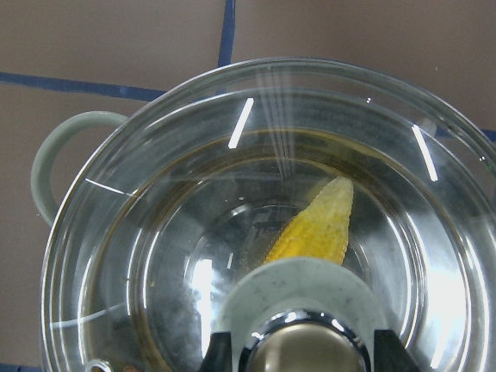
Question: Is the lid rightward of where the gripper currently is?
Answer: no

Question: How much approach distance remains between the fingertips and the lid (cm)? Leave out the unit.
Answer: 8

